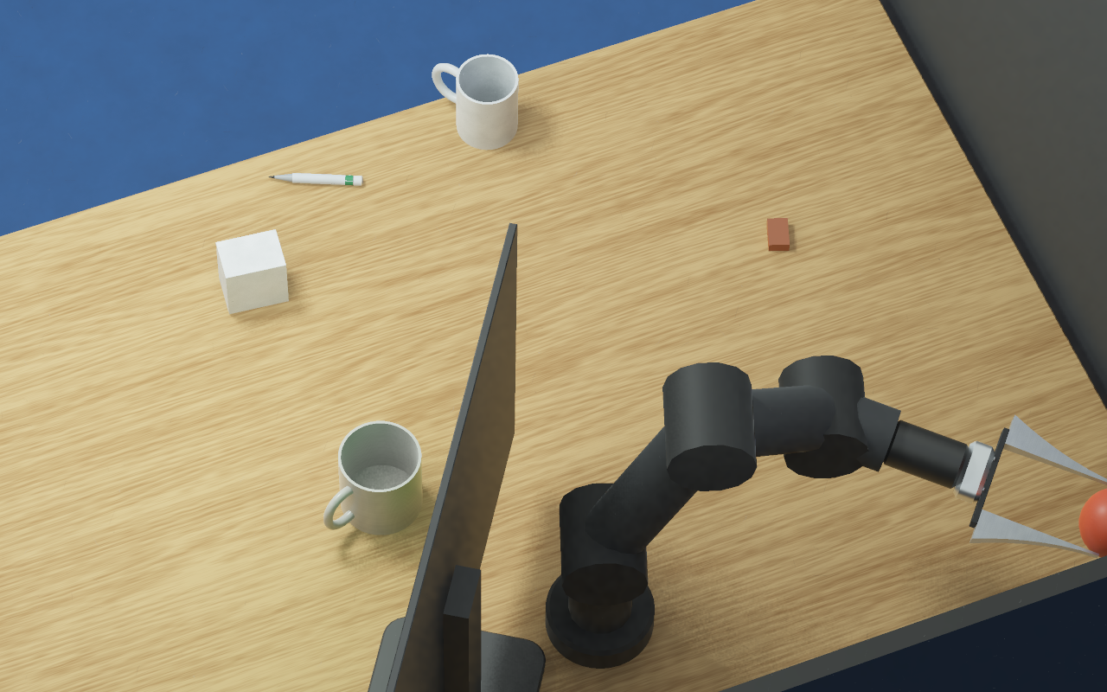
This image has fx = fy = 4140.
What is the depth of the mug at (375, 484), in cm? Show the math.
True size ≈ 11.7 cm
Edges: (370, 533), (382, 421)
Apparent size = √((382 − 370)² + (533 − 421)²) = 113 px
Distance = focal length × true size ÷ apparent size = 4140 × 11.7 ÷ 113 = 428.7 cm
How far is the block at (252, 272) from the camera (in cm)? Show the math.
True size ≈ 8.1 cm
Edges: (244, 236), (260, 306)
Apparent size = √((260 − 244)² + (306 − 236)²) = 72 px
Distance = focal length × true size ÷ apparent size = 4140 × 8.1 ÷ 72 = 465.8 cm
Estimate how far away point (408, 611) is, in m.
3.738
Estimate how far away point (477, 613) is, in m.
4.010
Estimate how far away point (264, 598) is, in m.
4.268
